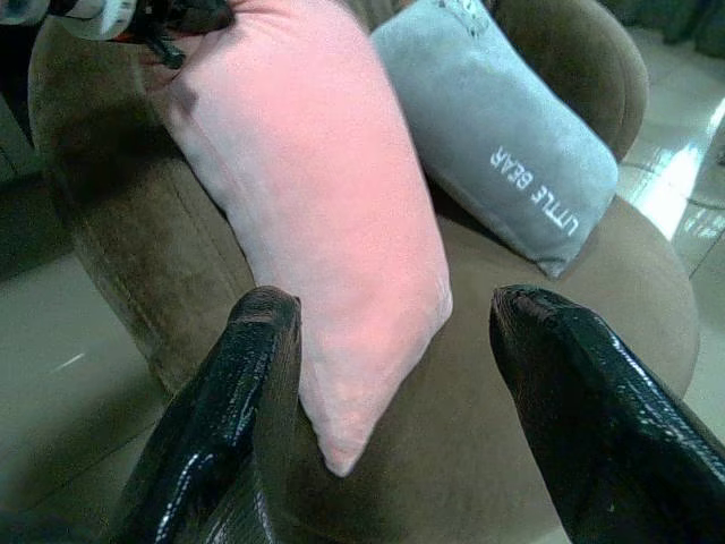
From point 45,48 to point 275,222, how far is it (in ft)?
0.710

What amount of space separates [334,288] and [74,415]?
0.737 metres

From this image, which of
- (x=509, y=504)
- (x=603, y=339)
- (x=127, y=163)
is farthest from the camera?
(x=509, y=504)

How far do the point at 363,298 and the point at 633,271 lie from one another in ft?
1.345

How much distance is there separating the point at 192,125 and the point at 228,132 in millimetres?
28

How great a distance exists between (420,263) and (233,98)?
20.3cm

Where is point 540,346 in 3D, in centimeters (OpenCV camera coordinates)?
(3.0, 1.3, 7.7)

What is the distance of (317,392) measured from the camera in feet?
1.186

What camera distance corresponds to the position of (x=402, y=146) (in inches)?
16.49

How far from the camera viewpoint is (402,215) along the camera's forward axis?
0.401 metres

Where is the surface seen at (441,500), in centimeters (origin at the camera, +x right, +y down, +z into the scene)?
(6.9, 20.4, 40.3)

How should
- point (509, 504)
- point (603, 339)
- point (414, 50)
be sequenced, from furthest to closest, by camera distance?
point (414, 50)
point (509, 504)
point (603, 339)

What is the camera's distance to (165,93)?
0.343m

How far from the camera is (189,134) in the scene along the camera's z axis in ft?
1.121

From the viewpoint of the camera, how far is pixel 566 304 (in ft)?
0.270

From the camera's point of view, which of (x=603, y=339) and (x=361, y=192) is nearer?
(x=603, y=339)

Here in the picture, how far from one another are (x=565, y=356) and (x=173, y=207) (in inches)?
12.17

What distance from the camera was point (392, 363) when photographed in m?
0.382

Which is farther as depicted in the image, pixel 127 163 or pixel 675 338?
pixel 675 338

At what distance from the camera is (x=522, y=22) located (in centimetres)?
65.5

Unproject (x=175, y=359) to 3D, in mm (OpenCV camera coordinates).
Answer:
(-131, 64, 321)

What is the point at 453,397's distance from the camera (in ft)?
1.487

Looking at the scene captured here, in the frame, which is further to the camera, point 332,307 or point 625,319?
point 625,319
